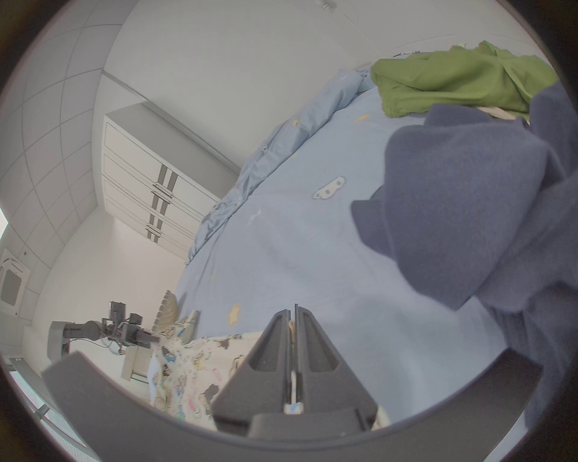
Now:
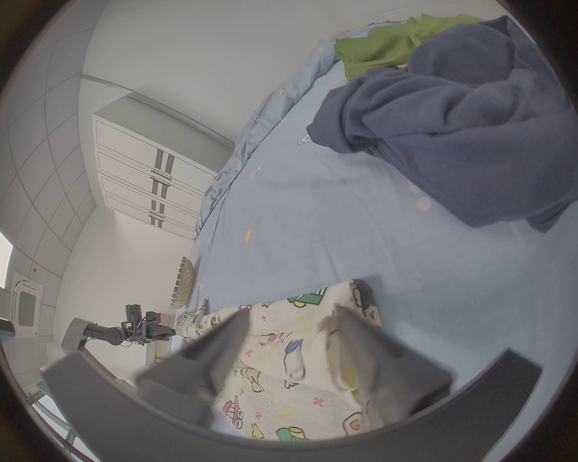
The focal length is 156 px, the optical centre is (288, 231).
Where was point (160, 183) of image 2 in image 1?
[160, 199]
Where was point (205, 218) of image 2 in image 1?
[199, 247]
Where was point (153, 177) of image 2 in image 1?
[154, 192]
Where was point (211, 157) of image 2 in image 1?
[216, 181]
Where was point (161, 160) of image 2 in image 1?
[164, 176]
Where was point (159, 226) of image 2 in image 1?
[154, 241]
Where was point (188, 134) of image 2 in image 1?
[196, 154]
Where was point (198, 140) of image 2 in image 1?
[205, 162]
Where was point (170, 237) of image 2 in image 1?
[164, 254]
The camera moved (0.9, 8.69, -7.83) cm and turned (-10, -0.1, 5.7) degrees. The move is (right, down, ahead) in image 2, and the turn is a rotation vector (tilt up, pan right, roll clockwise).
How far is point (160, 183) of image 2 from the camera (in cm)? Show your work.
In image 1: (160, 199)
Lens distortion: too large to triangulate
Depth ≈ 135.1 cm
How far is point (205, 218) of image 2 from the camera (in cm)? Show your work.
In image 1: (199, 247)
Lens distortion: too large to triangulate
Depth ≈ 104.4 cm
